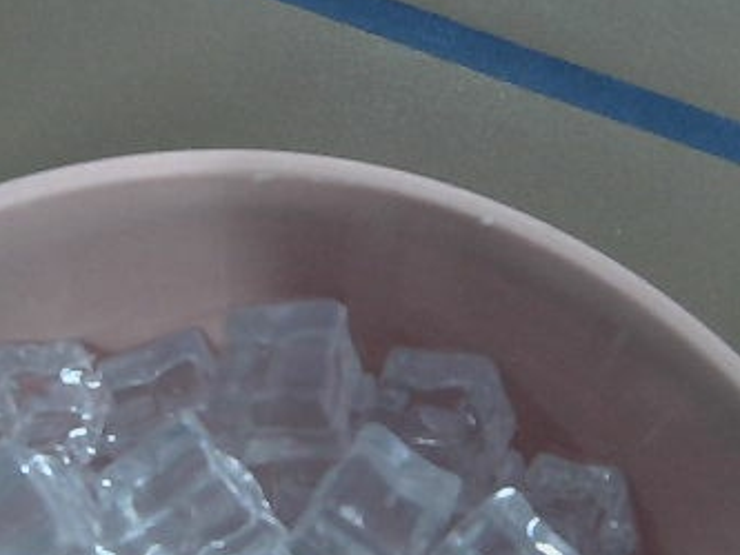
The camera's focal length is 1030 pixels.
10cm: is the point at 110,136 farther than that from the camera?
A. Yes
B. No
=> A.
Please give distance of the point at 45,402 from the point at 110,18.
A. 4.0cm
B. 6.5cm
C. 2.4cm
D. 10.8cm
=> D.
Answer this for the image: the point at 45,402 closer to the camera than the point at 432,21?
A. No
B. Yes
=> B.
Work out how far the point at 605,29 is from the camera's viewpoint.
A. 12.8cm
B. 51.3cm
C. 25.6cm
=> C.
What's the camera depth reading for the point at 110,18?
A. 53.0cm
B. 24.7cm
=> B.
How far is the point at 61,7 away from the point at 110,136?
A. 3.5cm
B. 1.9cm
=> A.
Is the point at 61,7 more distant from the camera than 10cm?
A. Yes
B. No
=> A.
How far back from the lens is the point at 732,203?
A. 25.2cm
B. 54.0cm
=> A.
